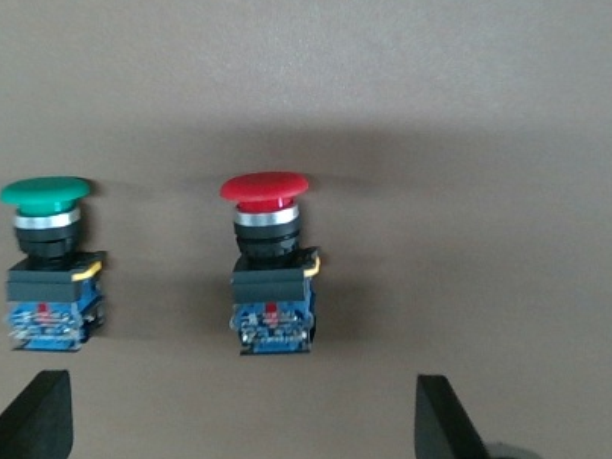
### If this photo were cropped to just its right half, would most of the green button at x=52, y=195 survive the crop?
no

### Is this statement true or false: the red button at x=264, y=192 is not to the right of the green button at x=52, y=195?
false

